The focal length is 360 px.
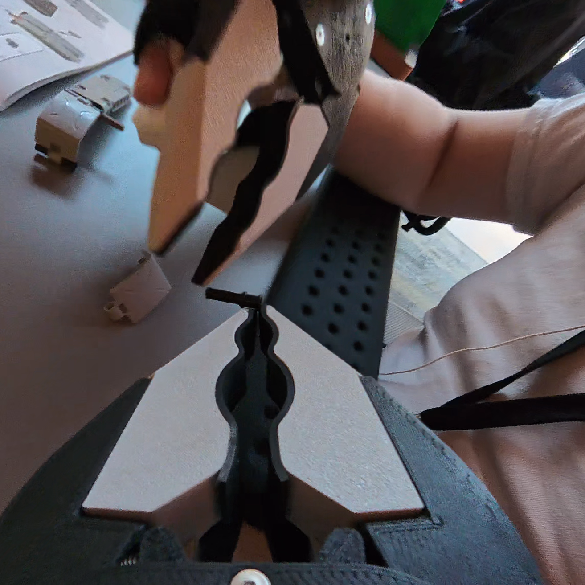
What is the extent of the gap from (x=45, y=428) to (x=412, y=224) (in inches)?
56.09

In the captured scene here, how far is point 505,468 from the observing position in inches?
8.29

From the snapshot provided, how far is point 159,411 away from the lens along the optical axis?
3.13 inches

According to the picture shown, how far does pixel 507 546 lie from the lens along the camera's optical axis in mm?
57

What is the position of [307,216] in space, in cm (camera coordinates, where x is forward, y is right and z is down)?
(34.6, 1.1, -6.6)

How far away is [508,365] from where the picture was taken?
9.87 inches

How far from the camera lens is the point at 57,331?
0.566 feet

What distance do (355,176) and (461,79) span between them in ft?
2.63

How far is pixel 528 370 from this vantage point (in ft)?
0.77

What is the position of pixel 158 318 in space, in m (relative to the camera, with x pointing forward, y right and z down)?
(0.210, -0.082, 0.017)

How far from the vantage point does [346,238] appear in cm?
33.7

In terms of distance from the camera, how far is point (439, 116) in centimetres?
38.9

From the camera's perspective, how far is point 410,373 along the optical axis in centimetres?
29.9

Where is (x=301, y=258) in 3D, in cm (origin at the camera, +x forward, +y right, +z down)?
(28.8, 0.5, -2.4)
